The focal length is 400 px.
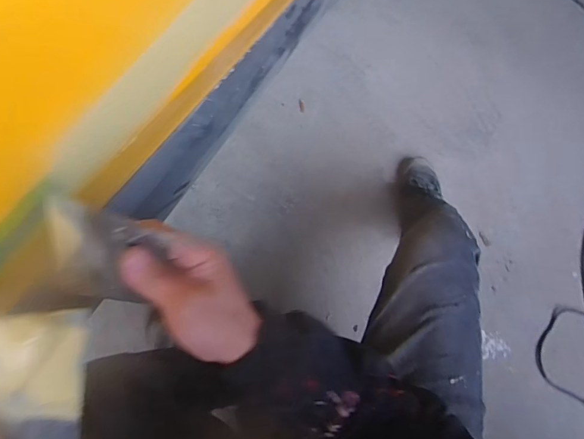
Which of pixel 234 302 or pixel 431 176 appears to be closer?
pixel 234 302

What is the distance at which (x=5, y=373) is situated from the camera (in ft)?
0.81

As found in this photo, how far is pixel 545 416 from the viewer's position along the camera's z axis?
91.3 cm

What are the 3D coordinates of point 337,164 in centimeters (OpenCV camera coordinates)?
(12.2, -14.8, 104.4)

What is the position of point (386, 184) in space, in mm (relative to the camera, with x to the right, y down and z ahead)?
(247, -93, 1032)

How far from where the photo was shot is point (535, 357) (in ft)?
3.08

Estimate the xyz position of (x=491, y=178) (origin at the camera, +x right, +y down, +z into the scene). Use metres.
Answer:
(0.530, -0.108, 1.044)

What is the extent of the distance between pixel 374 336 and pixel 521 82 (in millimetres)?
1142

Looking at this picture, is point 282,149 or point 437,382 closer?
point 437,382

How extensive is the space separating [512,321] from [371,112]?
2.071ft

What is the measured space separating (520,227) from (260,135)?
0.71 metres

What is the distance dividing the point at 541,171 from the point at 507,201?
226mm

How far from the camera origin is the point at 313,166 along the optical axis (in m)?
1.05

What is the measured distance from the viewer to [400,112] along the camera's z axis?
1096mm

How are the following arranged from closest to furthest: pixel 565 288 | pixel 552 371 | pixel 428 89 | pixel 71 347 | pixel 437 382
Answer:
pixel 71 347
pixel 437 382
pixel 552 371
pixel 565 288
pixel 428 89

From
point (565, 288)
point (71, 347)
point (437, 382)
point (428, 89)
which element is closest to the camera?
point (71, 347)

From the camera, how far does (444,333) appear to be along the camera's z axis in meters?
0.51

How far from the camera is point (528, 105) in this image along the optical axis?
1201 mm

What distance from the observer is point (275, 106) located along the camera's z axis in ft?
3.37

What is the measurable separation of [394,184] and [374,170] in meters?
0.07

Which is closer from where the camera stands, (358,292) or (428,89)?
(358,292)

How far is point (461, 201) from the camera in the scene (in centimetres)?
106.2

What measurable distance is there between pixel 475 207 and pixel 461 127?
226 mm
